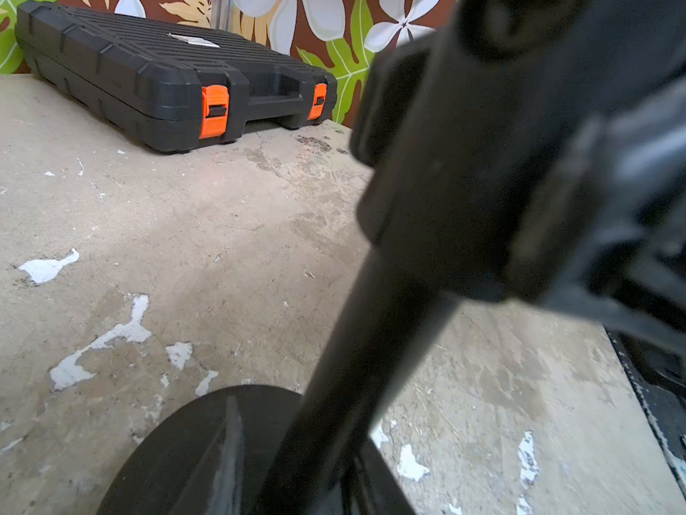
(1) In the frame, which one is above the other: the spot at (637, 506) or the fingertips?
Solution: The fingertips.
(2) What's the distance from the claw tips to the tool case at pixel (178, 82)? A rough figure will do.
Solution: Around 306 millimeters.
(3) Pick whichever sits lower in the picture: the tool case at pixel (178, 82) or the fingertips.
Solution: The fingertips.
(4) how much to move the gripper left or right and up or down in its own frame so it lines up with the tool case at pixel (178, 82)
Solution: 109 millimeters to the left; 80 millimeters up.
